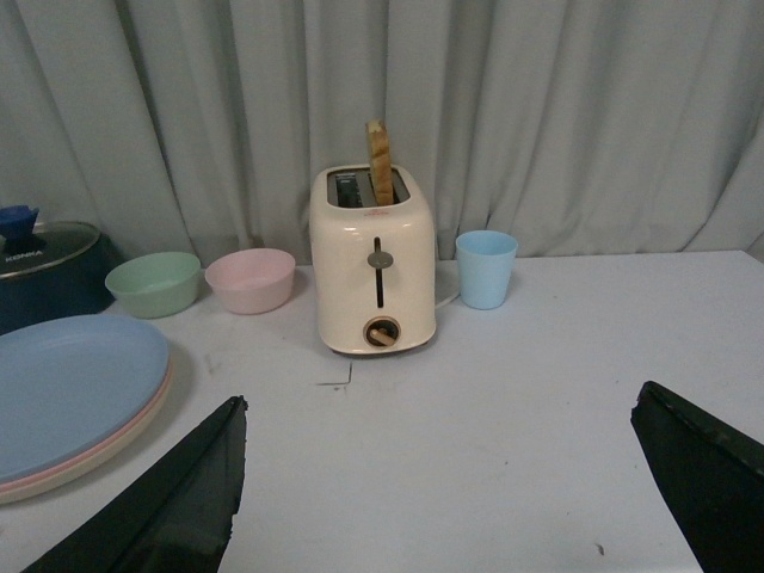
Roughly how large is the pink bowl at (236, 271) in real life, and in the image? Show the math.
Physical size: about 11.4 cm
Edges: (207, 281), (293, 281)
Size in the image = 293 - 207 = 86 px
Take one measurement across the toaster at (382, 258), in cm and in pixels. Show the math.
Physical size: about 12.3 cm
Edges: (313, 261), (433, 256)
Size in the image = sqrt((433 - 313)^2 + (261 - 256)^2) = 120 px
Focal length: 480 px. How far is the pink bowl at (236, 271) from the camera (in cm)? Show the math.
Distance = focal length * physical size / size in the image = 480 * 11.4 / 86 = 63.6 cm
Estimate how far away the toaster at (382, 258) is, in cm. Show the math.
Distance = focal length * physical size / size in the image = 480 * 12.3 / 120 = 49.2 cm
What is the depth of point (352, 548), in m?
0.345
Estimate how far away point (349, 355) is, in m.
0.537
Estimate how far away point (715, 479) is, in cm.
7.8
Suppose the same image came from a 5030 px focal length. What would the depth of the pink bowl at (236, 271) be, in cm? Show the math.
Distance = focal length * physical size / size in the image = 5030 * 11.4 / 86 = 666.8 cm
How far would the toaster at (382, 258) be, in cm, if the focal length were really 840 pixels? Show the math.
Distance = focal length * physical size / size in the image = 840 * 12.3 / 120 = 86.1 cm
